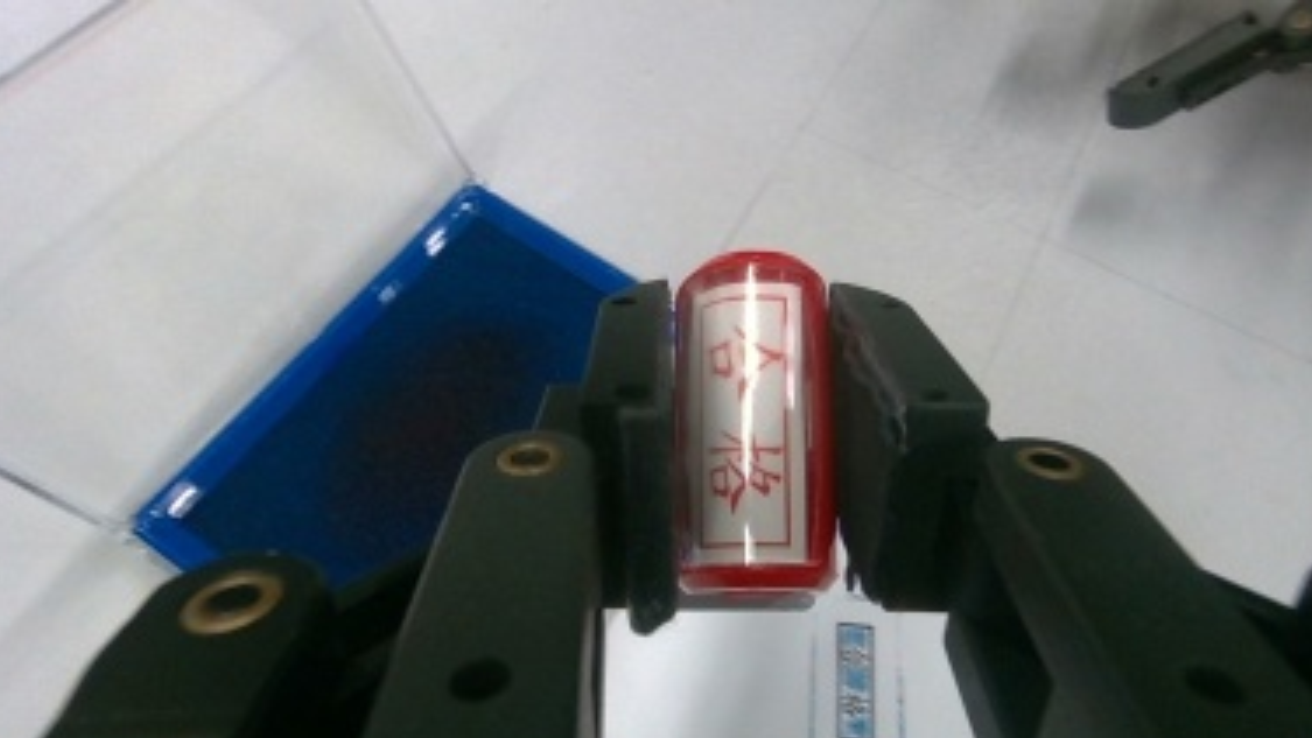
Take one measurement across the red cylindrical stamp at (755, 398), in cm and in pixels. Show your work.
Actual size: about 4.7 cm
Opposite edges: (755, 253), (755, 589)
Apparent size = 589 - 253 = 336 px
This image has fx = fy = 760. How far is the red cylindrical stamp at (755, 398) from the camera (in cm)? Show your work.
Depth = focal length * actual size / apparent size = 760 * 4.7 / 336 = 10.6 cm
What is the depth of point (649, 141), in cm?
26.4
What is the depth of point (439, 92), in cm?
26.7
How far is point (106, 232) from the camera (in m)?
0.236
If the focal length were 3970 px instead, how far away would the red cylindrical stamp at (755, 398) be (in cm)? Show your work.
Depth = focal length * actual size / apparent size = 3970 * 4.7 / 336 = 55.5 cm
